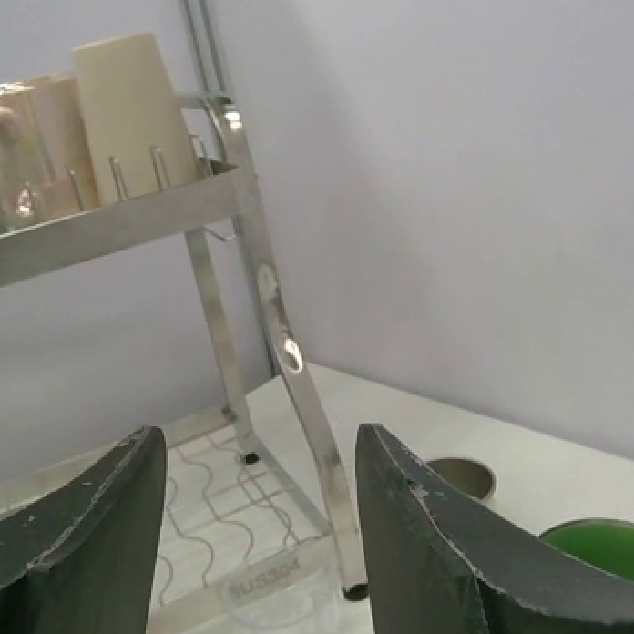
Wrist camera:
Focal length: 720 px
> Compute the depth of the cup at (279,602) in camera coordinates. Use centimeters. Leave out the unit.
54.7
> sideways move needed to align with the cup at (279,602), in centimeters? Leave out the unit. Count right as positive.
0.6
